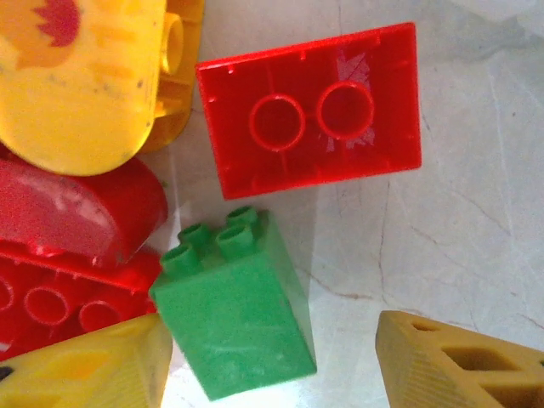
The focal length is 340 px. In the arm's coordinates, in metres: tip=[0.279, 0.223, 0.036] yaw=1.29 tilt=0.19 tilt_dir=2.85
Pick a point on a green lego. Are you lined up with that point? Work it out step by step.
Green lego: at (234, 307)
Going straight down, the gripper lands at: (273, 331)
Gap right in the picture ≈ -0.009 m
Gap up in the picture ≈ 0.013 m
Picture right, in the arm's axes = (cos(yaw), sin(yaw)) = (cos(1.29), sin(1.29)) = (0.277, 0.961)
Picture up, in the arm's axes = (-sin(yaw), cos(yaw)) = (-0.961, 0.277)
Move = gap right * picture right + gap up * picture up = -0.009 * (0.277, 0.961) + 0.013 * (-0.961, 0.277) = (-0.015, -0.005) m
Target = tip + move = (0.279, 0.223) + (-0.015, -0.005) = (0.264, 0.218) m
Distance to move = sqrt((-0.015)^2 + (-0.005)^2) = 0.016 m
Lined up (within 0.02 m)? 0.016 < 0.02, so yes
